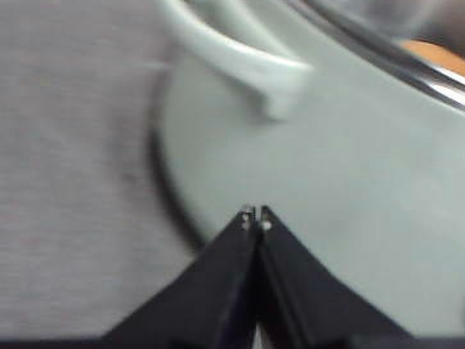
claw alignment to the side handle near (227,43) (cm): 1 to the left; 2 up
